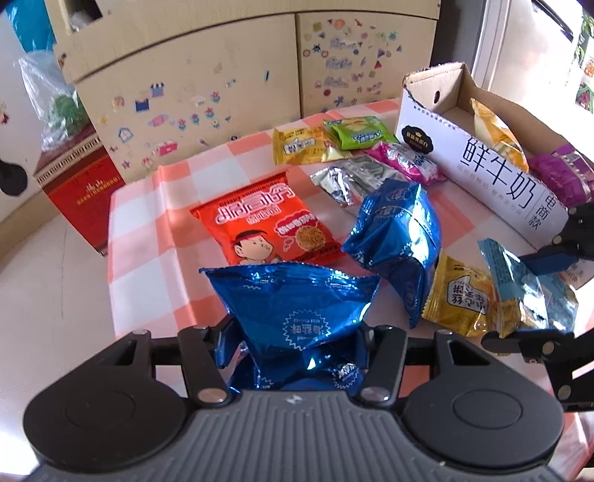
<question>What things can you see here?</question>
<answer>Snack packets, an open cardboard box, a tablecloth, black grippers, stickered cabinet doors, a red box and a plastic bag</answer>
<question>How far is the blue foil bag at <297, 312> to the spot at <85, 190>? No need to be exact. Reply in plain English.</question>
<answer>I'd say 56 cm.</answer>
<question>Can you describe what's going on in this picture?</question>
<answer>A black gripper is holding a shiny blue packet above a cloth-covered table scattered with colorful snack packages. An open cardboard box with more packets in it sits to the right, with another black gripper near it. Behind the table are pale cabinet doors decorated with small stickers.</answer>
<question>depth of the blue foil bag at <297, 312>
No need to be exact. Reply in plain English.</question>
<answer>I'd estimate 11 cm.</answer>
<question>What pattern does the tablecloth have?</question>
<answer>Pink and white checks</answer>
